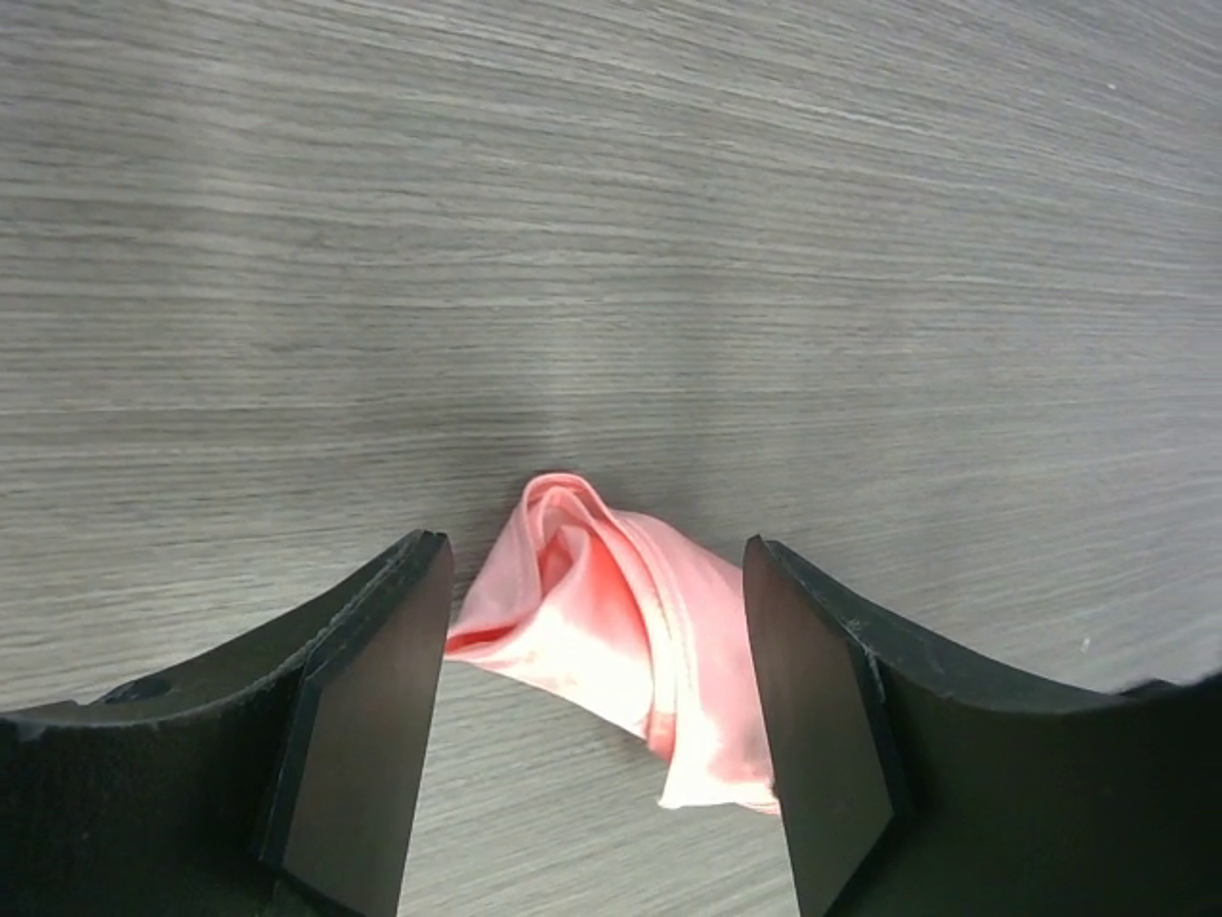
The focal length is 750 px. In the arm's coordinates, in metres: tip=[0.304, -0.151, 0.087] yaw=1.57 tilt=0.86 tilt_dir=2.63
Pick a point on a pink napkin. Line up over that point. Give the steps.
Pink napkin: pixel (596, 606)
Going straight down, the gripper lands at: (468, 491)
Error right in the picture ≈ 0.023 m
Error up in the picture ≈ -0.028 m
Picture right, in the arm's axes = (cos(yaw), sin(yaw)) = (cos(1.57), sin(1.57)) = (0.001, 1.000)
Picture up, in the arm's axes = (-sin(yaw), cos(yaw)) = (-1.000, 0.001)
Move = error right × picture right + error up × picture up = 0.023 × (0.001, 1.000) + (-0.028) × (-1.000, 0.001) = (0.028, 0.023) m
Target = tip + move = (0.304, -0.151) + (0.028, 0.023) = (0.332, -0.128) m
Distance to move = √(0.028² + 0.023²) = 0.036 m
Lined up to begin with (within 0.02 m)? 0.036 ≥ 0.02, so no
